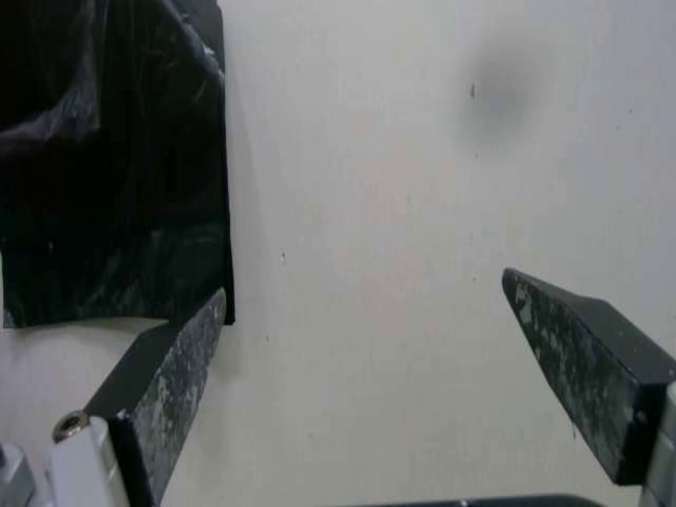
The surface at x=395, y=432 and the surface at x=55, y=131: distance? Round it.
0.46 meters
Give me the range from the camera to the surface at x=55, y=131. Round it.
0.36 meters
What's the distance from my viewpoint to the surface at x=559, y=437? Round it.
0.42 meters
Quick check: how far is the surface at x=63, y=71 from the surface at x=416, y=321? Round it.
0.43 meters
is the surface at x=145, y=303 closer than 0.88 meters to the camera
yes
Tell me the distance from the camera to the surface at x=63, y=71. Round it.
0.35 meters
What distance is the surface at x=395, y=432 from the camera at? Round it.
0.43 meters
